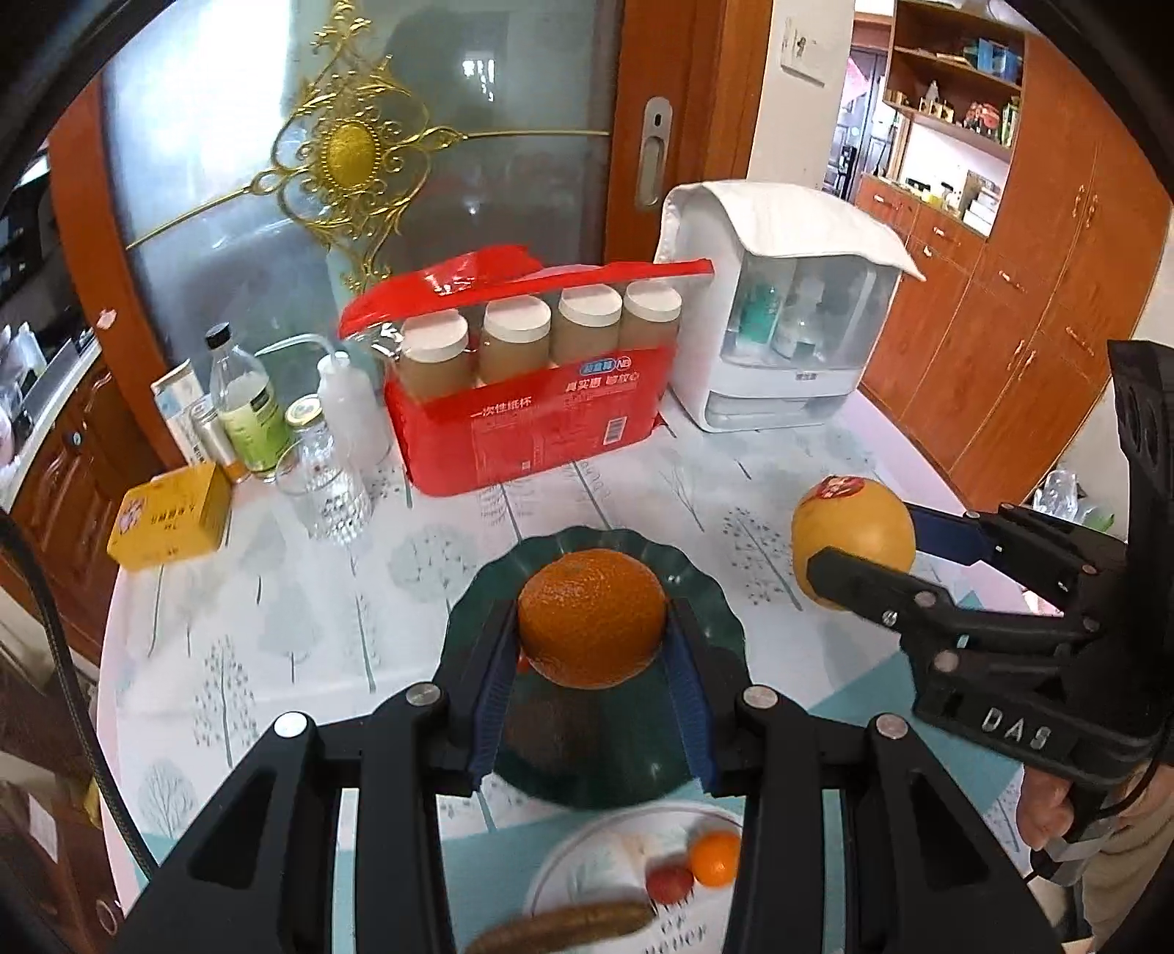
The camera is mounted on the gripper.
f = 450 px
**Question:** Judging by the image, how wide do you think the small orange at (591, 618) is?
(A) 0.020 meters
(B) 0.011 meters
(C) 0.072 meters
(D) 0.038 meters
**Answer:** D

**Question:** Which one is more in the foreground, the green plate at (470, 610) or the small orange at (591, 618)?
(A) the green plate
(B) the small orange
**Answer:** B

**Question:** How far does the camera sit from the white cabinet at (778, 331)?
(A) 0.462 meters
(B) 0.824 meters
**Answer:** A

